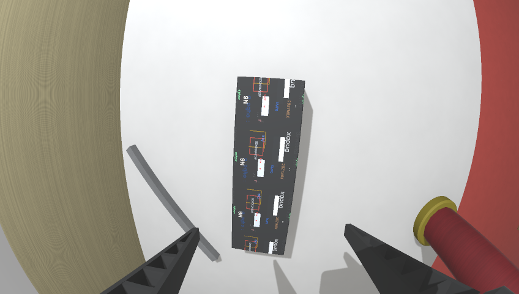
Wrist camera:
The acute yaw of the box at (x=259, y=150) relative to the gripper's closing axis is 86 deg.
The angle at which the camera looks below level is 75 deg.
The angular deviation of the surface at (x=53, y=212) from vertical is 0 deg.
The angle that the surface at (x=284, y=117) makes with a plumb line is 90 deg.
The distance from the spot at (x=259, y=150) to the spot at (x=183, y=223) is 18.4 centimeters.
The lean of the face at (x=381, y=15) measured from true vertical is 90 deg.
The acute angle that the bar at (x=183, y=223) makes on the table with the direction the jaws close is 54 deg.
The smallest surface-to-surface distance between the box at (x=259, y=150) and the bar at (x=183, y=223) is 6.3 centimeters.
